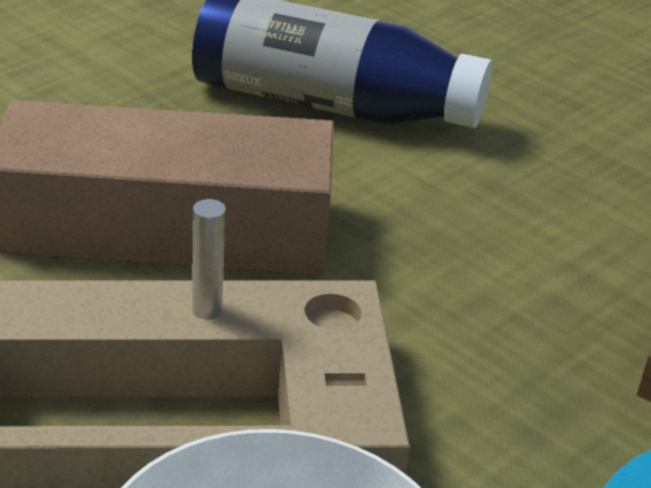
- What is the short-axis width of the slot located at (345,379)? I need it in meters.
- 0.006 m.
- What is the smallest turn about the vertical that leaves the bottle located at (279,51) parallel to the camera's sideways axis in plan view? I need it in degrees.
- 19°.
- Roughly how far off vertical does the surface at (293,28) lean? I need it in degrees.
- 59°.
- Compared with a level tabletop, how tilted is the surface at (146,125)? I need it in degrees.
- 0°.
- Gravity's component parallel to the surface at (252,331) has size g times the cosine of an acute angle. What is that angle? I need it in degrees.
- 90°.
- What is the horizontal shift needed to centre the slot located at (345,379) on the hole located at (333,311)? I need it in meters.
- 0.034 m.
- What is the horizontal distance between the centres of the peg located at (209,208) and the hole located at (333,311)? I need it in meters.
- 0.043 m.
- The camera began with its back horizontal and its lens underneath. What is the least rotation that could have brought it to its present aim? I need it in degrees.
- 54°.
